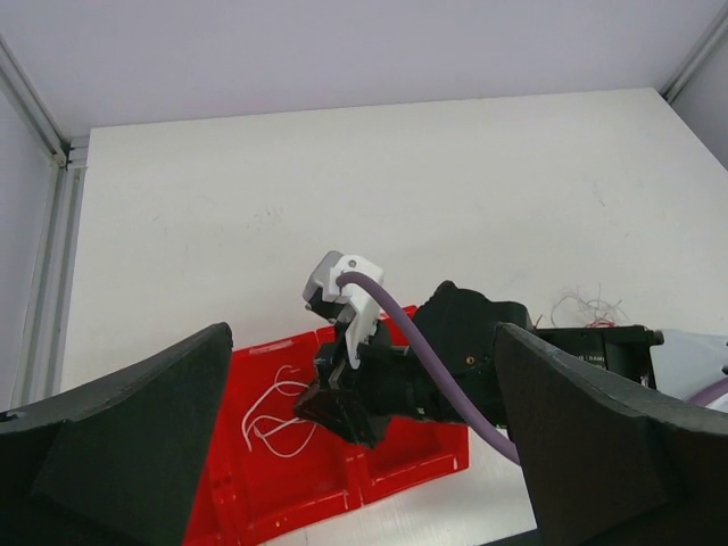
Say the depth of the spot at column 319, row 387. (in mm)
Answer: 349 mm
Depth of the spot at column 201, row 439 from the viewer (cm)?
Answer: 12.1 cm
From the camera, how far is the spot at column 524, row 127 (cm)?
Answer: 82.3 cm
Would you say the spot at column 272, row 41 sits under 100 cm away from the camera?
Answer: yes
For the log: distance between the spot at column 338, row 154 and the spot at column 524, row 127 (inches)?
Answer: 14.1 in
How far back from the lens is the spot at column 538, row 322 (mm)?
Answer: 605 mm
